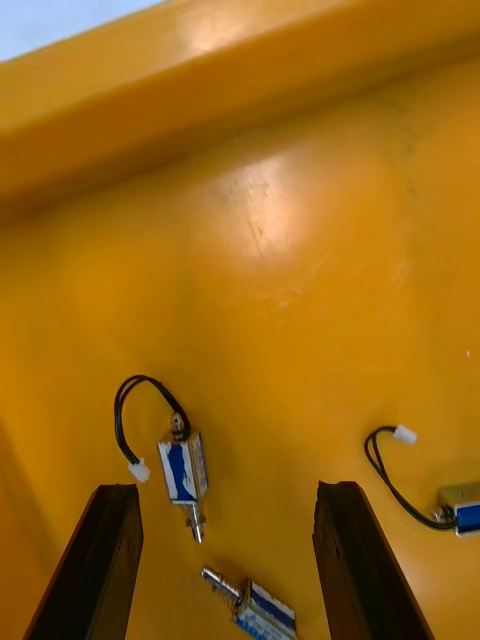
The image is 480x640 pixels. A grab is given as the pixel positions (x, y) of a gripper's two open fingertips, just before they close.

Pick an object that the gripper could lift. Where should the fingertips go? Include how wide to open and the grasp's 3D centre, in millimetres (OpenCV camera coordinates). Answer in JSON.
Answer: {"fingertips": [[125, 462], [243, 496]], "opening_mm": 56, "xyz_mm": [-21, 77, 178]}

